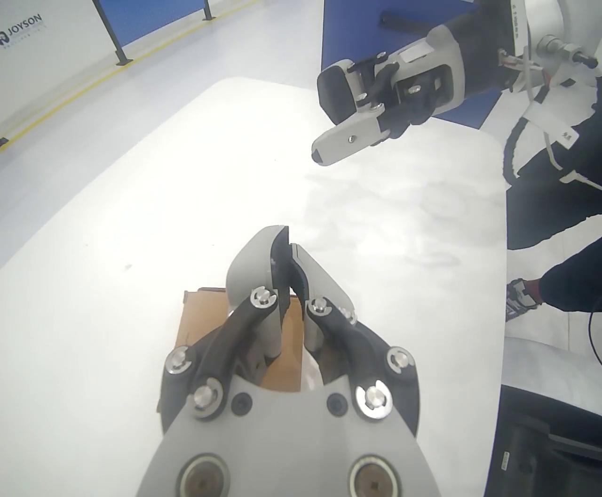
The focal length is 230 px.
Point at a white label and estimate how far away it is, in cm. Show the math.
Position in the image: (419, 49)
Endpoints: (401, 57), (429, 44)
Apparent size = sqrt((429 - 401)^2 + (57 - 44)^2) = 31 px
Physical size ≈ 2.1 cm
Depth = focal length * physical size / apparent size = 230 * 2.1 / 31 = 15.6 cm
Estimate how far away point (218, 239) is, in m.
0.290
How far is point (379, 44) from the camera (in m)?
0.454
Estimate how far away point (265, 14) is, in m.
2.880
